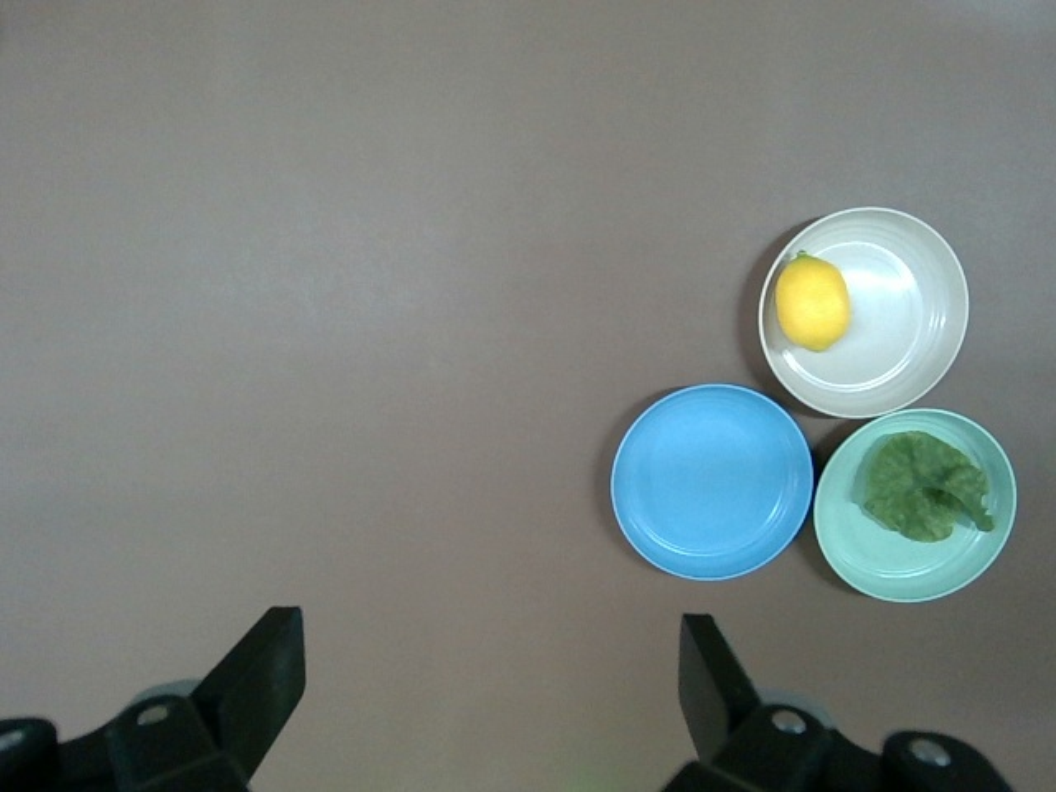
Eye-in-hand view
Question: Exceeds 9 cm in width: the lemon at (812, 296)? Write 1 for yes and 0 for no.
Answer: 0

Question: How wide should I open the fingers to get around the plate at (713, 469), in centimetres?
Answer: Best guess: 19.8 cm.

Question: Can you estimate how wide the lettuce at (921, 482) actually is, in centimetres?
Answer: Around 11.4 cm across.

